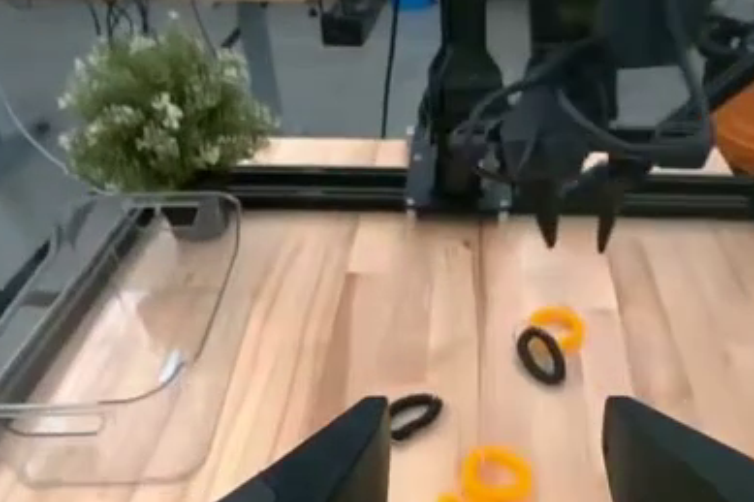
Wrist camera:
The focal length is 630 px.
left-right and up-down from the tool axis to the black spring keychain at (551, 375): right by 8.3 cm; down by 17.8 cm
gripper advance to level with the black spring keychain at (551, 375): 40.4 cm
